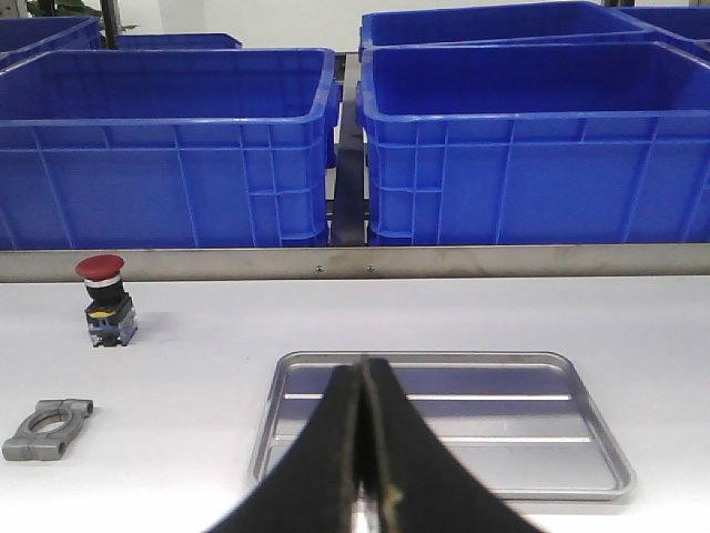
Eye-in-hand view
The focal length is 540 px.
In this picture, how far from the camera is point [175, 335] in millimetres? Format: JSON
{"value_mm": 507}

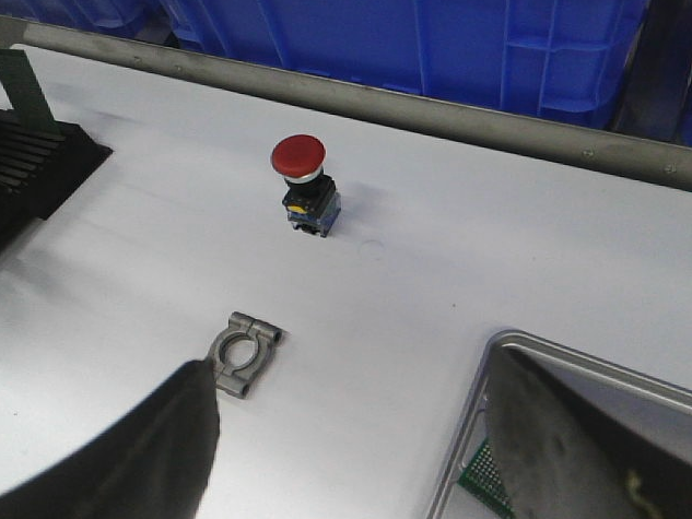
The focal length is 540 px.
In this picture, how far from the camera is point [437, 232] in millimetres? Format: JSON
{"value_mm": 411}

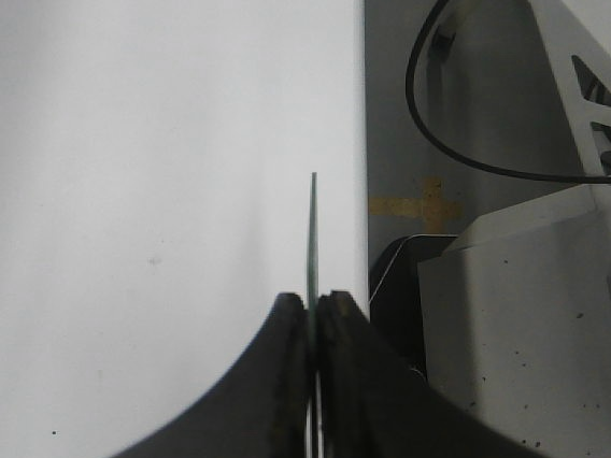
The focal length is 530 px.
In this picture, how far from the camera is point [377, 340] in millimetres? Format: JSON
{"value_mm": 98}

